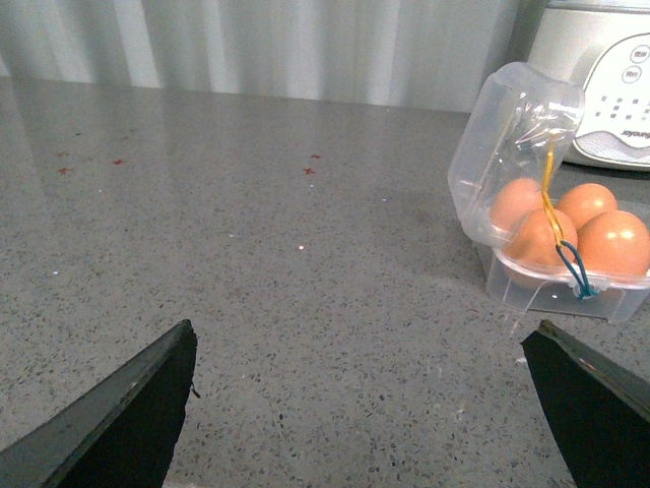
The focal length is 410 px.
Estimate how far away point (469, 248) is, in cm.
33.1
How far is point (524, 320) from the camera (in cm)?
26.1
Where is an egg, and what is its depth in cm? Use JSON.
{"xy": [614, 239], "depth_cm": 24.6}
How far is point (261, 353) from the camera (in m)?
0.23
